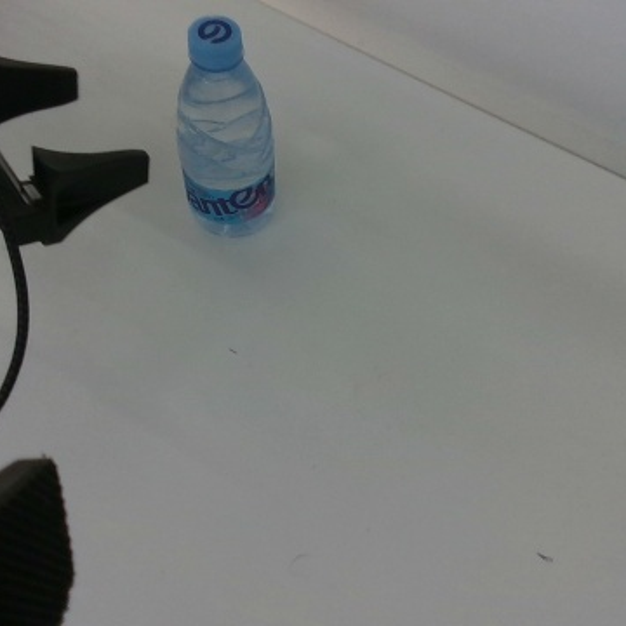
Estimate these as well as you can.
Input: Advance the TCP 500 millimeters along its approach direction: would it remain short of the blue cap?
Output: no
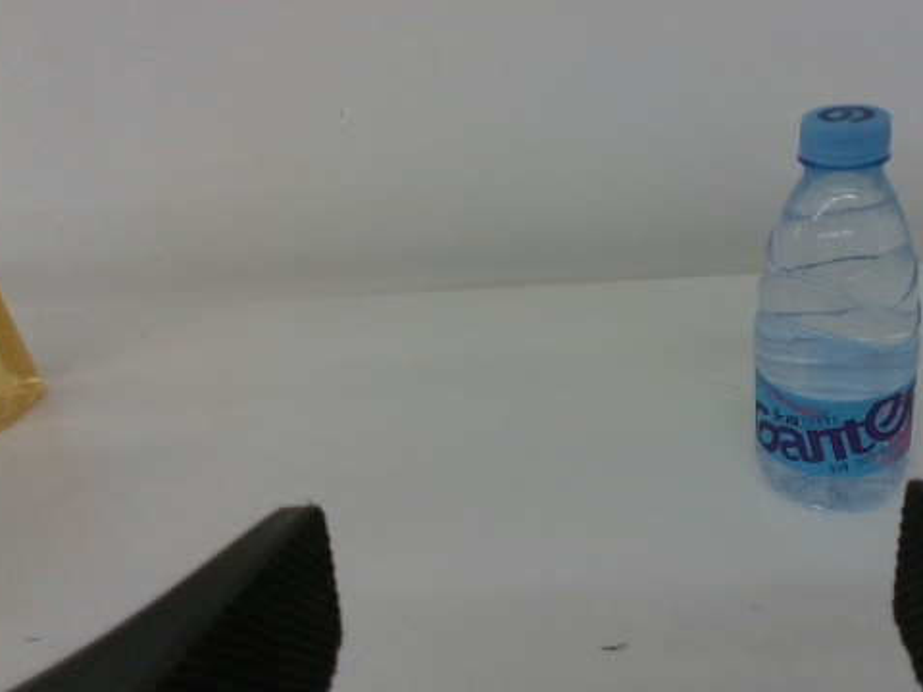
Input: Advance the TCP 500 millimeters along its approach direction: would it remain short of the bottle at column 837, row 325?
Output: no
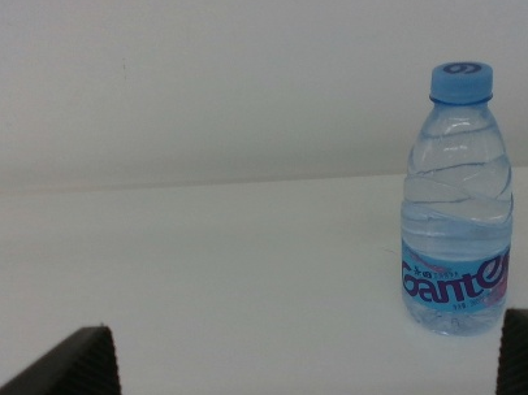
Input: Advance the TCP 100 millimeters along its approach direction: would it remain short of the bottle?
Output: yes
